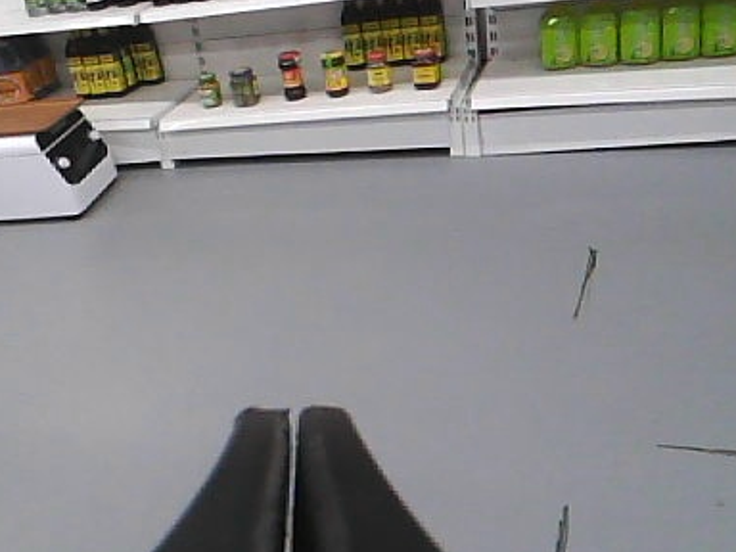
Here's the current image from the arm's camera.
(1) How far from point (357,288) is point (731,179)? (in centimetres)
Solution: about 92.3 centimetres
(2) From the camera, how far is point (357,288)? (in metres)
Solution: about 2.073 metres
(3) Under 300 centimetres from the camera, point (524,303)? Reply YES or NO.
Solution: YES
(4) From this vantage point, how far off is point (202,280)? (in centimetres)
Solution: about 219.7 centimetres
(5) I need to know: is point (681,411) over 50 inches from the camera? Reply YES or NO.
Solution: YES
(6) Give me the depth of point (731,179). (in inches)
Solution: about 89.8 inches
